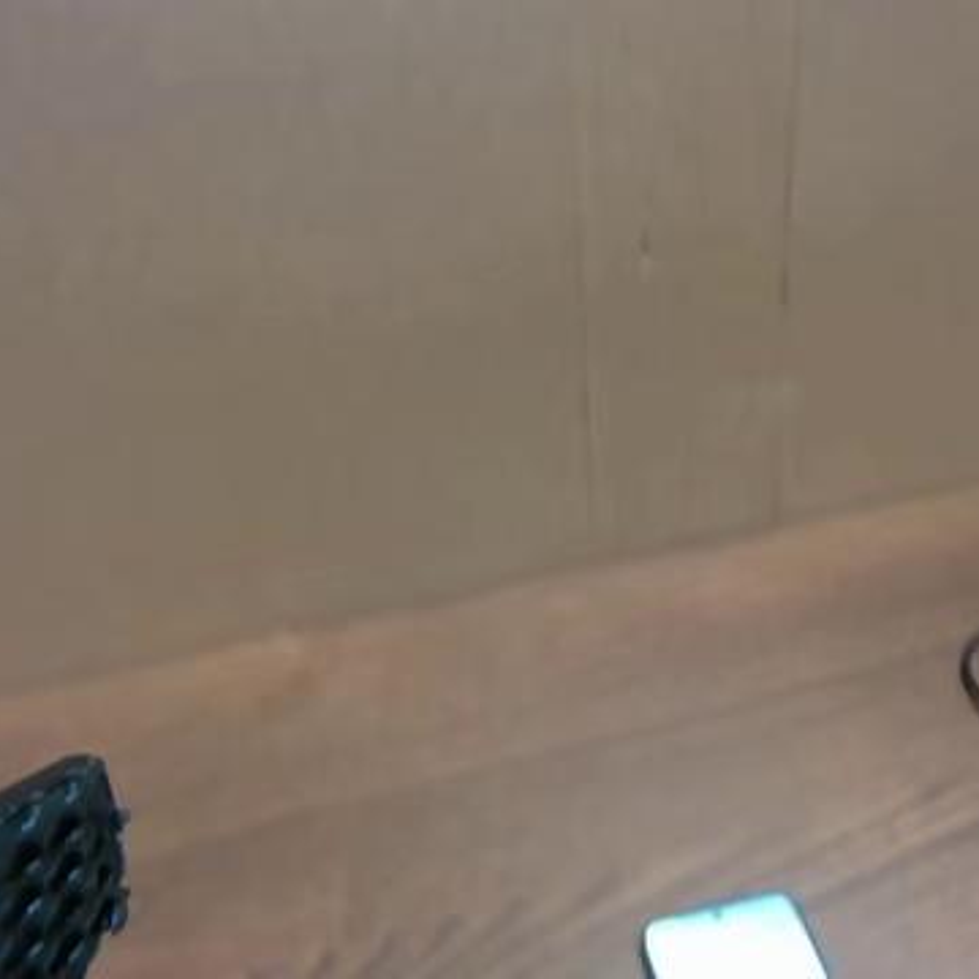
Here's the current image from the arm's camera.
Does the phone at (741, 939) lie closer than 520 mm to the tips of the claw?
Answer:
yes
